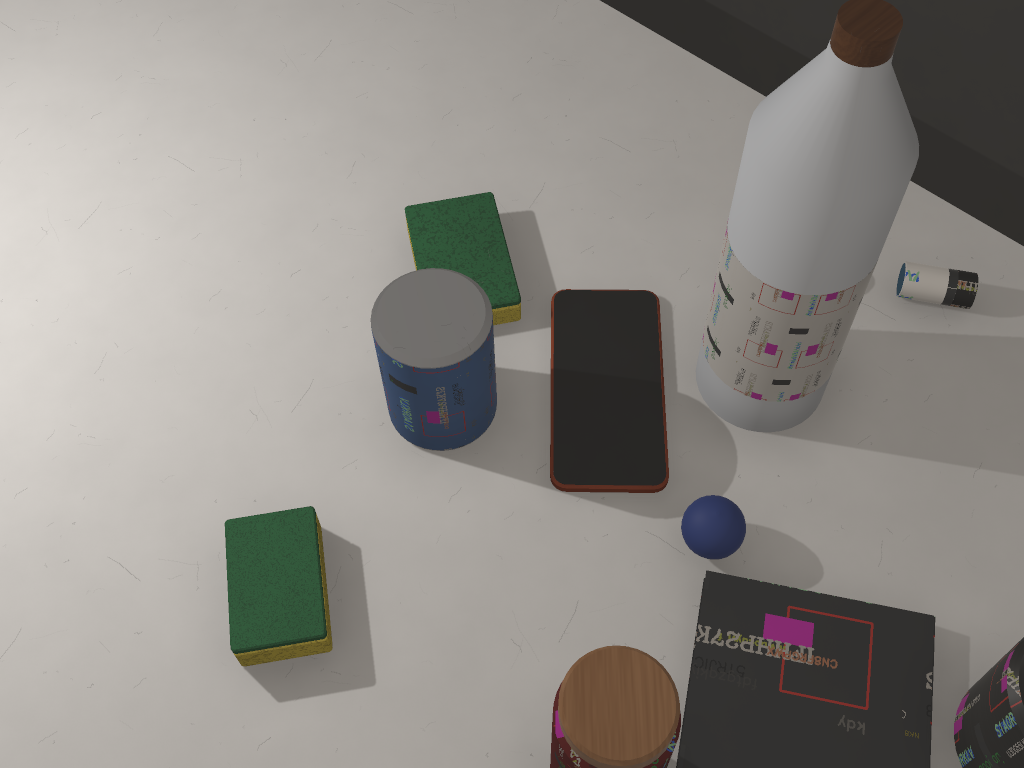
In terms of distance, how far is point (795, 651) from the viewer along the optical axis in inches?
26.97

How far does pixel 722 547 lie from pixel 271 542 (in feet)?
0.902

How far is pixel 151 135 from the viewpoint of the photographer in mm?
933

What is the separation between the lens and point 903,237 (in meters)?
0.865

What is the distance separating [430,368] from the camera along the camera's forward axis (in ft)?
2.248

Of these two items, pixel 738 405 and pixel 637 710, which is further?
pixel 738 405

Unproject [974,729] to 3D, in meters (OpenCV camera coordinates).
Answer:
(0.252, 0.188, 0.633)

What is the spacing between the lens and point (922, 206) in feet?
2.890

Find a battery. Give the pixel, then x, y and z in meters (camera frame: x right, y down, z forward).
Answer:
(937,285), at (0.298, -0.069, 0.813)

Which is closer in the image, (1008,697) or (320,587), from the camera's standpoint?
(1008,697)

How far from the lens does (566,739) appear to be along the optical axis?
0.538 meters

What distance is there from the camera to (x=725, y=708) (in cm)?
66.8

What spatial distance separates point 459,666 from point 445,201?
34.4cm

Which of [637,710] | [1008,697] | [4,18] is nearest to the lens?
[637,710]

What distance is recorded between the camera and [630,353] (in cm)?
80.5

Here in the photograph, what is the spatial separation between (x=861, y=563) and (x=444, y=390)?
0.283 meters

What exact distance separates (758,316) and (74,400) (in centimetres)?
46.5

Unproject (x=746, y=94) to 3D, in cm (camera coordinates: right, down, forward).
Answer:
(19.1, -23.6, 94.7)
